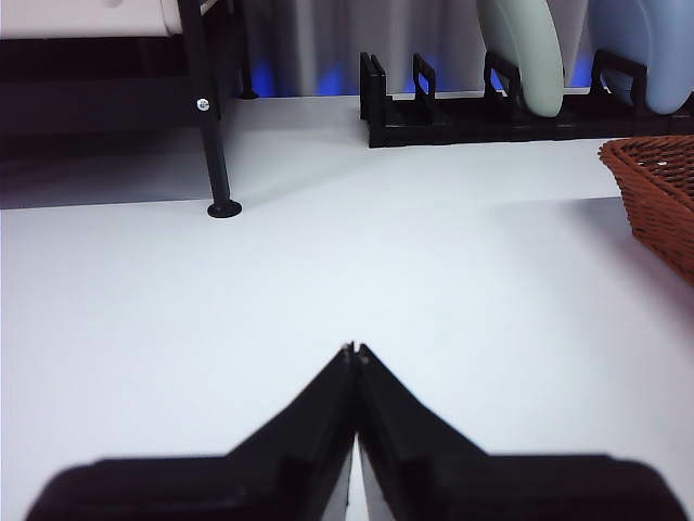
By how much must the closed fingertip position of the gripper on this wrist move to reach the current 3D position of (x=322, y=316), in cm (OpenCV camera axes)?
(-2.0, 0.8, 17.7)

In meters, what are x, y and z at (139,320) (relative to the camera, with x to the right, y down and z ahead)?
(-0.134, 0.037, 0.307)

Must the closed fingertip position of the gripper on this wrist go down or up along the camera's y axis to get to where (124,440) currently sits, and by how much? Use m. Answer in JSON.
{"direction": "down", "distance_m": 0.058}

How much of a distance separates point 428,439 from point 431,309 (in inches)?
9.23

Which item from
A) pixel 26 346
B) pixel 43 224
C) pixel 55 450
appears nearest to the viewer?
pixel 55 450

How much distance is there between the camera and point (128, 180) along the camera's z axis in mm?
479

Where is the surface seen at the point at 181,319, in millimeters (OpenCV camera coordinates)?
(-108, 36, 307)

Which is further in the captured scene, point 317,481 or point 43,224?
point 43,224

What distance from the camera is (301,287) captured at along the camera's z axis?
33.5 centimetres

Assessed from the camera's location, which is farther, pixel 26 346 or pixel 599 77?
pixel 599 77

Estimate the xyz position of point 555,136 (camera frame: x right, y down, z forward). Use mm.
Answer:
(230, -144, 567)

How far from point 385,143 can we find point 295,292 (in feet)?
0.922

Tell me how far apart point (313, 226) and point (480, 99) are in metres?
0.351

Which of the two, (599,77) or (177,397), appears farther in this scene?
(599,77)

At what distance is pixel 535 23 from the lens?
47.6 cm

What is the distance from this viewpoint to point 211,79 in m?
0.362

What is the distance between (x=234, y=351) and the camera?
0.931ft

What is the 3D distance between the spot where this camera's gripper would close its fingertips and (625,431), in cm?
17.5

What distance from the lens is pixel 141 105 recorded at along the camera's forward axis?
359 mm

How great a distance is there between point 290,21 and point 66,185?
0.383m

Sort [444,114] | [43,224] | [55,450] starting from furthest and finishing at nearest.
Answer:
[444,114], [43,224], [55,450]

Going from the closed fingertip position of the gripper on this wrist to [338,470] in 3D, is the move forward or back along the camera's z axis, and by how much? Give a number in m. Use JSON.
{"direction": "back", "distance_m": 0.033}

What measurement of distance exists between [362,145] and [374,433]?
497 millimetres

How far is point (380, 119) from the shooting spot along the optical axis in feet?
1.761

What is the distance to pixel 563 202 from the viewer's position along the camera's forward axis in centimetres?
43.9

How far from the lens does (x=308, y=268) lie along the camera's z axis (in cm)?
35.4

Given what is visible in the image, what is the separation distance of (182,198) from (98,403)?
236 mm
